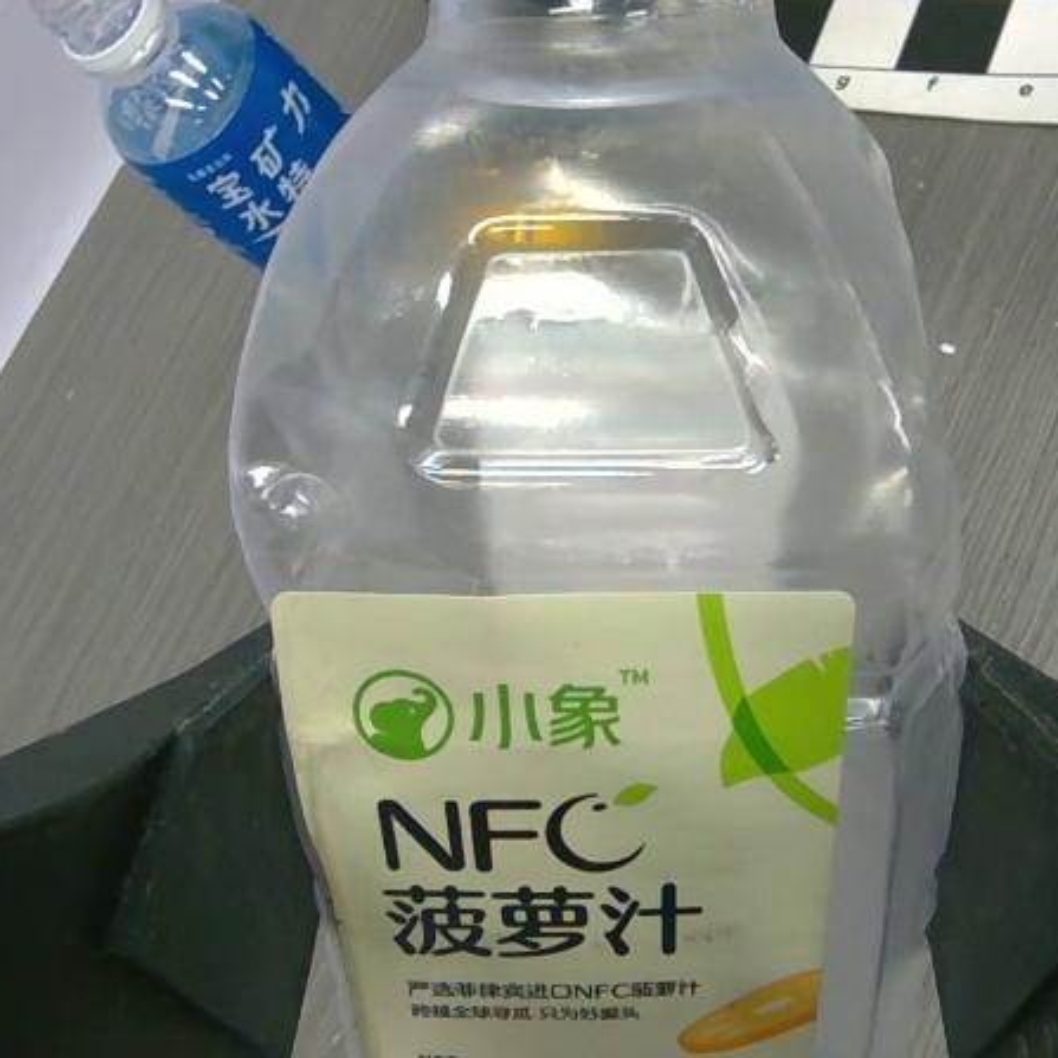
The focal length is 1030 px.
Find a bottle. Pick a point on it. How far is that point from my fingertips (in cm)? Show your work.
Where the fingertips would meet: at (617, 618), depth ≈ 14.9 cm
Bottle: at (223, 121), depth ≈ 30.8 cm
Forward = object depth - fingertip depth = 30.8 - 14.9 = 15.9 cm
Right of the fingertips ≈ -12.3 cm
Down from the fingertips ≈ -13.0 cm
Straight-line distance = √(forward² + right² + down²) = √(15.9² + (-12.3)² + (-13.0)²) = 23.9 cm
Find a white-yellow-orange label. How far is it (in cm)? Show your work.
Position in the image: (566, 751)
Opposite edges: (311, 826), (834, 826)
Span in the image = 834 - 311 = 523 px
True span ≈ 4.9 cm
Depth = focal length · true span / span in the image = 1030 · 4.9 / 523 = 9.7 cm
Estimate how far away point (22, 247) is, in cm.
60.2
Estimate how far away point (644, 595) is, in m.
0.086
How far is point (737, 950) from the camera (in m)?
0.103
